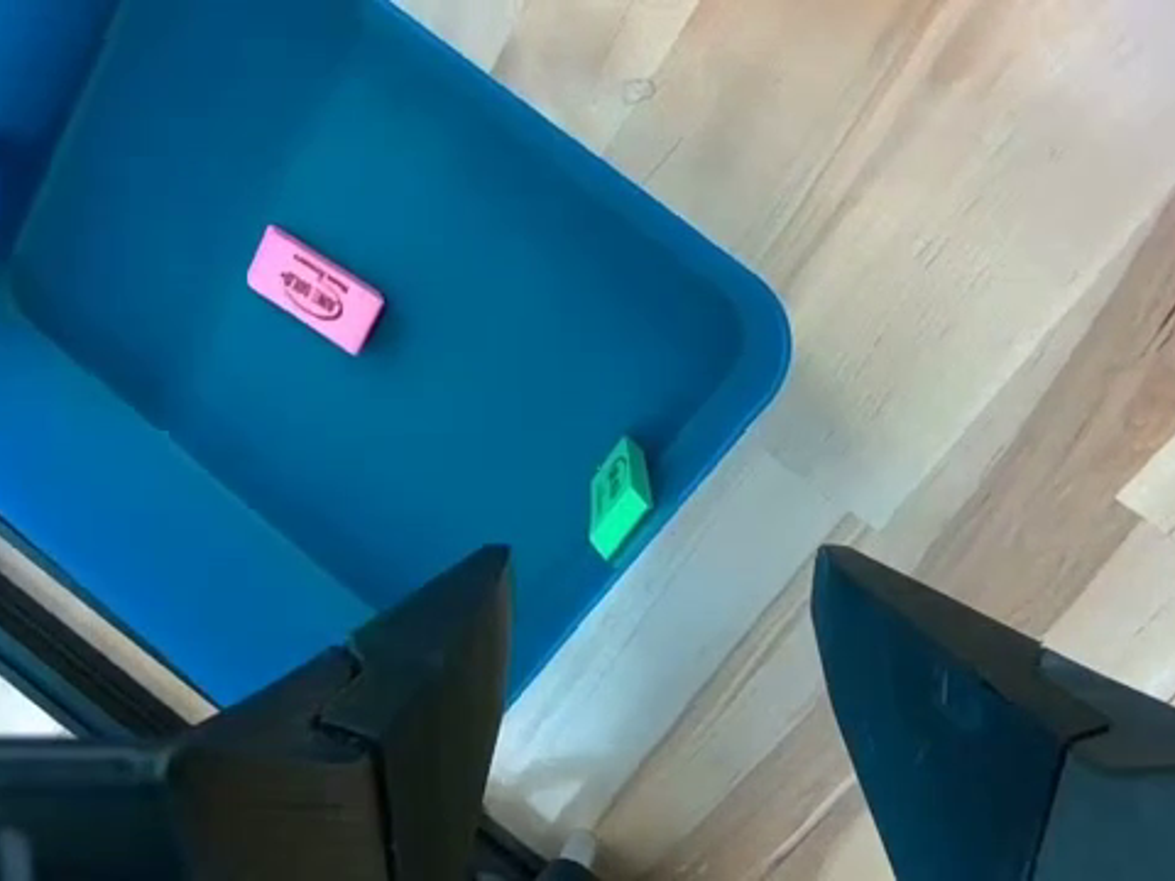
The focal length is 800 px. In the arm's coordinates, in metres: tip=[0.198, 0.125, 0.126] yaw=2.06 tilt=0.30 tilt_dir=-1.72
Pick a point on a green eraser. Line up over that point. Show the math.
Green eraser: at (618, 500)
Going straight down, the gripper lands at: (750, 433)
Offset right in the picture ≈ -0.032 m
Offset up in the picture ≈ -0.013 m
Picture right, in the arm's axes = (cos(yaw), sin(yaw)) = (cos(2.06), sin(2.06)) = (-0.470, 0.883)
Picture up, in the arm's axes = (-sin(yaw), cos(yaw)) = (-0.883, -0.470)
Move = offset right × picture right + offset up × picture up = -0.032 × (-0.470, 0.883) + (-0.013) × (-0.883, -0.470) = (0.027, -0.022) m
Target = tip + move = (0.198, 0.125) + (0.027, -0.022) = (0.225, 0.103) m
Distance to move = √(0.027² + (-0.022)²) = 0.035 m
Lined up before the move (within 0.02 m)? 0.035 ≥ 0.02, so no
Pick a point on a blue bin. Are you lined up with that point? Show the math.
Blue bin: at (407, 368)
Going straight down, the gripper lands at: (750, 433)
Offset right in the picture ≈ -0.114 m
Offset up in the picture ≈ 0.019 m
Picture right, in the arm's axes = (cos(yaw), sin(yaw)) = (cos(2.06), sin(2.06)) = (-0.470, 0.883)
Picture up, in the arm's axes = (-sin(yaw), cos(yaw)) = (-0.883, -0.470)
Move = offset right × picture right + offset up × picture up = -0.114 × (-0.470, 0.883) + 0.019 × (-0.883, -0.470) = (0.037, -0.110) m
Target = tip + move = (0.198, 0.125) + (0.037, -0.110) = (0.235, 0.015) m
Distance to move = √(0.037² + (-0.110)²) = 0.116 m
Lined up (within 0.02 m)? 0.116 ≥ 0.02, so no
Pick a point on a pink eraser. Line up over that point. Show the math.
Pink eraser: at (319, 292)
Going straight down, the gripper lands at: (750, 433)
Offset right in the picture ≈ -0.138 m
Offset up in the picture ≈ 0.044 m
Picture right, in the arm's axes = (cos(yaw), sin(yaw)) = (cos(2.06), sin(2.06)) = (-0.470, 0.883)
Picture up, in the arm's axes = (-sin(yaw), cos(yaw)) = (-0.883, -0.470)
Move = offset right × picture right + offset up × picture up = -0.138 × (-0.470, 0.883) + 0.044 × (-0.883, -0.470) = (0.026, -0.143) m
Target = tip + move = (0.198, 0.125) + (0.026, -0.143) = (0.224, -0.018) m
Distance to move = √(0.026² + (-0.143)²) = 0.145 m
Lined up before the move (within 0.02 m)? 0.145 ≥ 0.02, so no
